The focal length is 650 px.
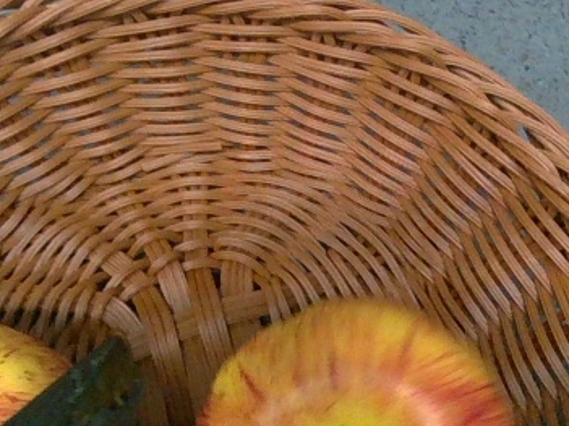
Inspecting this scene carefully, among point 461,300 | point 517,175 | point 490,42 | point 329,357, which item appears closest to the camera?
point 329,357

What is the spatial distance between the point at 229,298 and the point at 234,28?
82mm

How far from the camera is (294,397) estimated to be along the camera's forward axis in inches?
4.74

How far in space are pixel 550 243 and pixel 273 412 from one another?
0.097 m

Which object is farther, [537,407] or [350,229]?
[350,229]

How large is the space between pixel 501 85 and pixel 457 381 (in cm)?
9.5

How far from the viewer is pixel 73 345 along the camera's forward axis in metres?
0.200

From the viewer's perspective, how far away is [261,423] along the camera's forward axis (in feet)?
0.391

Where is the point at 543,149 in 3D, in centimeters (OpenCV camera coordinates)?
(7.2, -1.8, 17.5)

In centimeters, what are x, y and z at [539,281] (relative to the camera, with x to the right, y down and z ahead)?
(7.2, 1.9, 17.8)

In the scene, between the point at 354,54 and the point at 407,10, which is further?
the point at 407,10

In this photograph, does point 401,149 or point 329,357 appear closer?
point 329,357

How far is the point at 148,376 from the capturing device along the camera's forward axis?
196 millimetres

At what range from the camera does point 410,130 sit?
7.59 inches

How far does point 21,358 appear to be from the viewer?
14.1 cm

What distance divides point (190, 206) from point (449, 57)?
96 millimetres

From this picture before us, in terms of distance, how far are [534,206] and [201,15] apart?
10.9 centimetres

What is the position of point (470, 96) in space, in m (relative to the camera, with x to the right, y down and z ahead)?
(0.052, -0.033, 0.178)

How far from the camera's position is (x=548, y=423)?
0.577ft

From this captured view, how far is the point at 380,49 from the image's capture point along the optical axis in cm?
18.6

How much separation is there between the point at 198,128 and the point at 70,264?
0.193 feet

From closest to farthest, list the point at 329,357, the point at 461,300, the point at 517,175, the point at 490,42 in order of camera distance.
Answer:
the point at 329,357 < the point at 517,175 < the point at 461,300 < the point at 490,42

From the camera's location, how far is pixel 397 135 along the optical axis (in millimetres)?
197
